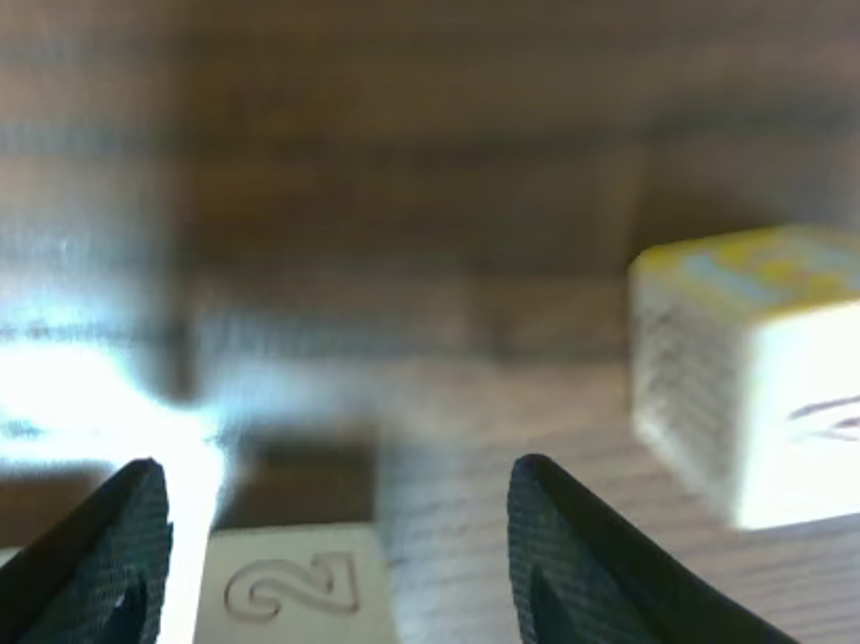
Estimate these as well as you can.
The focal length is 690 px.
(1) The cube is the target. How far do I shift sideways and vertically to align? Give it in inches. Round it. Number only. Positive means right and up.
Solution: (+2, +1)
